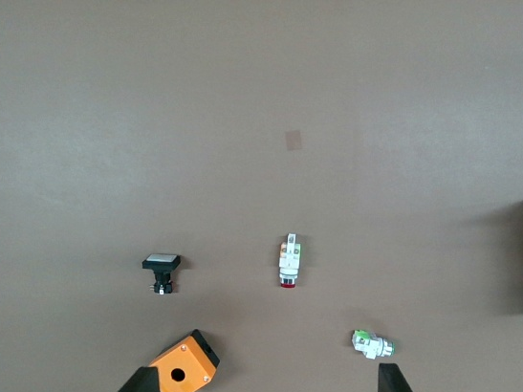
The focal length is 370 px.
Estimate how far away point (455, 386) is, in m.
0.616
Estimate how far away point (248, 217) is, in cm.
58.9
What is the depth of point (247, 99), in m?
0.567
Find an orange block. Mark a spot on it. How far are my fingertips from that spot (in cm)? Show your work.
Where the fingertips would meet: pixel (271, 373), depth ≈ 16.4 cm
Orange block: pixel (186, 367), depth ≈ 55.6 cm
Forward = object depth − fingertip depth = 55.6 − 16.4 = 39.2 cm
Right of the fingertips ≈ -15.2 cm
Down from the fingertips ≈ 14.0 cm
Straight-line distance = √(forward² + right² + down²) = √(39.2² + (-15.2)² + 14.0²) = 44.3 cm
